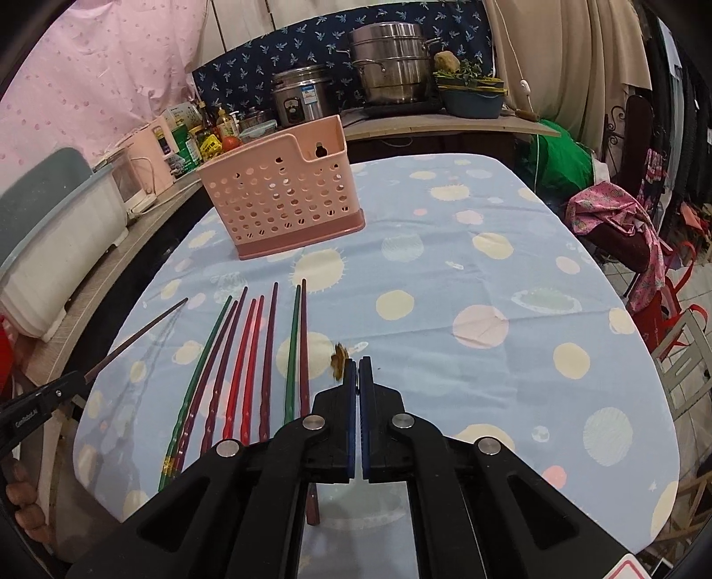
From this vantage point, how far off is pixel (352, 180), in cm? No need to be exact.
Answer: 31
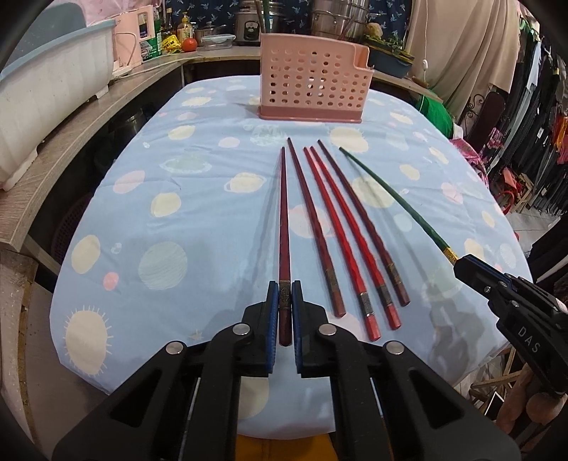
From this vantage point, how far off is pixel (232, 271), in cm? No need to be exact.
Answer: 17
